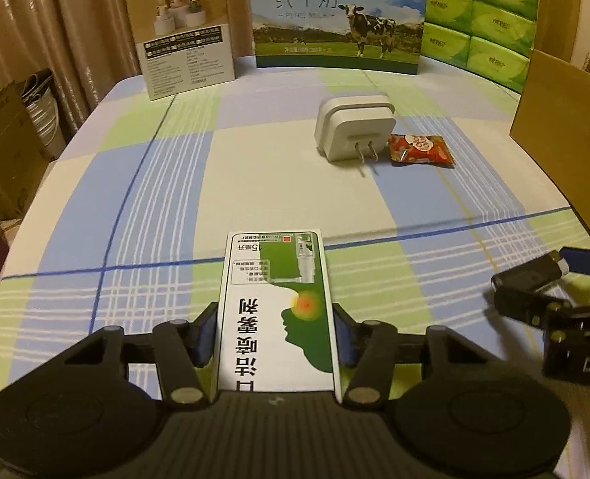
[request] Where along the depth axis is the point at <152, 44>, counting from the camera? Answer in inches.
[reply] That's 12 inches.
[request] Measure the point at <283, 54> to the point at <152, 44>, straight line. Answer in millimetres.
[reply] ~202 millimetres
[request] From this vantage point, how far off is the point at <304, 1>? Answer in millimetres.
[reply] The depth is 344 millimetres.
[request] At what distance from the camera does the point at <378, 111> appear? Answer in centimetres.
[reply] Close to 22 centimetres.
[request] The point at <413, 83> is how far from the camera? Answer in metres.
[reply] I'd say 0.40 metres.
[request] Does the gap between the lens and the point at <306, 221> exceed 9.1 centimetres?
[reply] Yes
